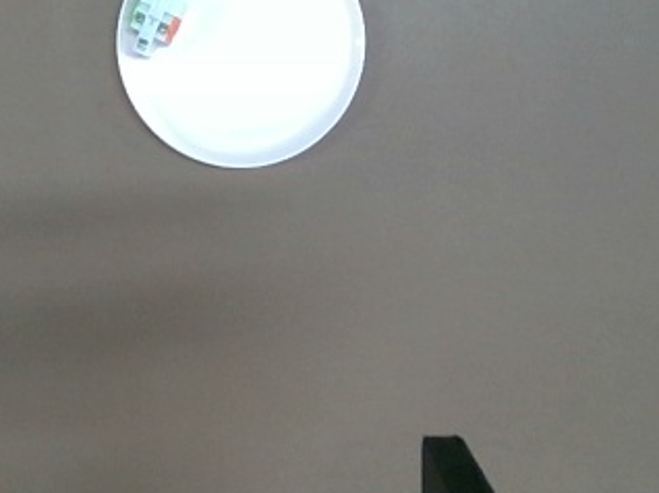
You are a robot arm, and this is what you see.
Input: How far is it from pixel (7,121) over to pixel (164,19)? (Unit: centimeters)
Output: ~15.3 centimeters
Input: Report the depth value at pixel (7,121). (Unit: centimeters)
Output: ~59.2 centimeters
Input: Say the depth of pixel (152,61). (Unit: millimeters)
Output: ~584 millimeters
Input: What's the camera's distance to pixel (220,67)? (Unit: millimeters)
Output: ~595 millimeters
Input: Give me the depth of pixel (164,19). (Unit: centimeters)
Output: ~55.2 centimeters
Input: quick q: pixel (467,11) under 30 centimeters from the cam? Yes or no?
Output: no
